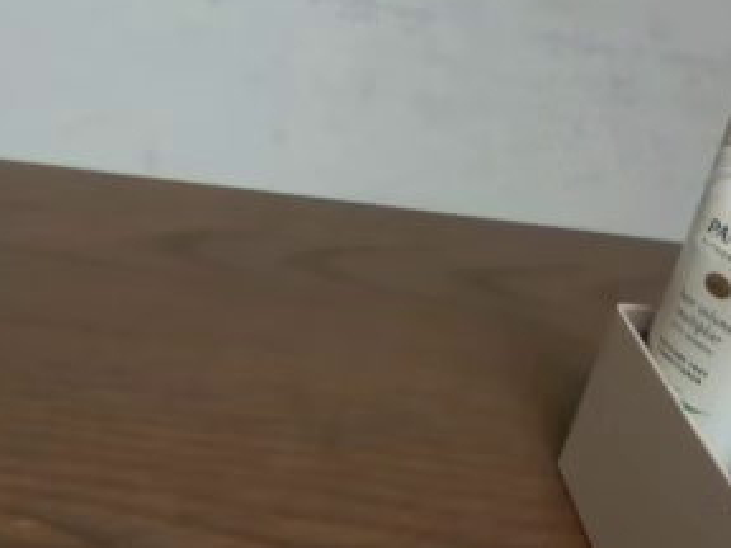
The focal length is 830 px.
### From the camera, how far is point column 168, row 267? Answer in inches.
19.5 in

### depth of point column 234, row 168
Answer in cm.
60.7 cm

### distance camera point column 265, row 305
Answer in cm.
47.6 cm

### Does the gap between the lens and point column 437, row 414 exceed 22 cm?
yes

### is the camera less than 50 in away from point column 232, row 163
yes

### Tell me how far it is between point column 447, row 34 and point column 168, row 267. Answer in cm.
24.7 cm

